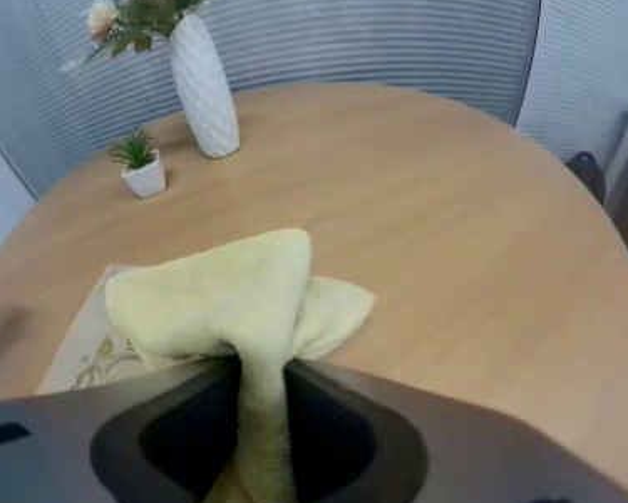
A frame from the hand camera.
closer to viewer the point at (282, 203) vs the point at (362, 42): the point at (282, 203)
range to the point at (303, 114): 44.3 centimeters
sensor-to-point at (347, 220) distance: 24.4 centimeters
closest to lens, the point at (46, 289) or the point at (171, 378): the point at (171, 378)
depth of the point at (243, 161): 33.6 centimeters
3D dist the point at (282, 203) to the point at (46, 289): 30.2 centimeters
